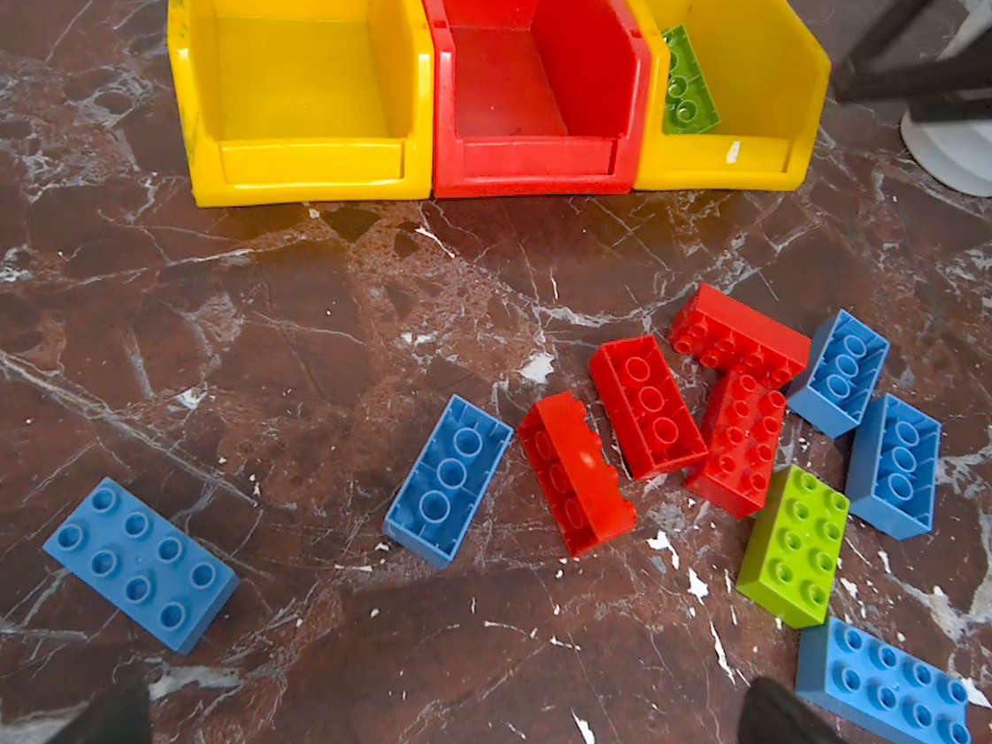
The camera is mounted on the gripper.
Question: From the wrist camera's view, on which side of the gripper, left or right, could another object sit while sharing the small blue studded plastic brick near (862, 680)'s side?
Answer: right

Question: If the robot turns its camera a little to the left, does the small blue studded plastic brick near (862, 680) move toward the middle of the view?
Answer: no

